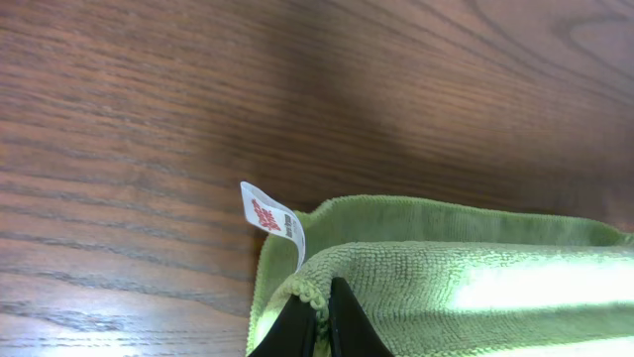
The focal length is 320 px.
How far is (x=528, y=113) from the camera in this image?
0.260m

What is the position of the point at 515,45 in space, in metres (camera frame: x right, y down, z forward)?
(0.160, -0.109, 0.260)

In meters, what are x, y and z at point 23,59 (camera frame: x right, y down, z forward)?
(-0.138, -0.055, 0.148)

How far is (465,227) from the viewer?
0.225 meters

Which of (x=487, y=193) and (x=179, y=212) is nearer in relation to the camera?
(x=179, y=212)

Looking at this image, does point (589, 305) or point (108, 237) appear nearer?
point (108, 237)

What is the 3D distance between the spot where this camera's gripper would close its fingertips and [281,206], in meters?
0.091

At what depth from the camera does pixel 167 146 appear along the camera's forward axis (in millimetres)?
167

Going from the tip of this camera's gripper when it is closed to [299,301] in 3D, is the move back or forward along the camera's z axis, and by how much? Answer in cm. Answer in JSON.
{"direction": "back", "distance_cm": 2.0}

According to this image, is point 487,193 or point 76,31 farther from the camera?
point 487,193

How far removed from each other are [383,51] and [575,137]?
0.196 meters

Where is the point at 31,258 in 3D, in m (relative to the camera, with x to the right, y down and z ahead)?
(-0.131, 0.036, 0.144)

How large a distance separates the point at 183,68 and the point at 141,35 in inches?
1.03

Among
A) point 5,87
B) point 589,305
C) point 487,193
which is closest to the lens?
point 5,87

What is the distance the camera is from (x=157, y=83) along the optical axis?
0.547 ft

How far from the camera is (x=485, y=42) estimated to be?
0.249m

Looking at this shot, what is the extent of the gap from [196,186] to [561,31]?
328 millimetres

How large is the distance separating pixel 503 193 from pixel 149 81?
25.0 centimetres

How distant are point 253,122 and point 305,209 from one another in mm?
59

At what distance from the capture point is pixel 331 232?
0.193 metres

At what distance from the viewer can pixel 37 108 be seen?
0.148 m

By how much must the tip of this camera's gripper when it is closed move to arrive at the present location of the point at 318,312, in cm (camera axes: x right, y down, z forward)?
(0.1, -0.2, -1.9)

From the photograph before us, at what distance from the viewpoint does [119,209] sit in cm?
15.7

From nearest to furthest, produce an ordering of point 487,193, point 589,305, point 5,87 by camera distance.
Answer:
point 5,87
point 589,305
point 487,193

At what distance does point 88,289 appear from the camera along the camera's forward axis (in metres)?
0.151

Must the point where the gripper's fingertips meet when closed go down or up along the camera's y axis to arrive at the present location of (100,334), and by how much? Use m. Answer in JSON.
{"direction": "down", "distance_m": 0.040}
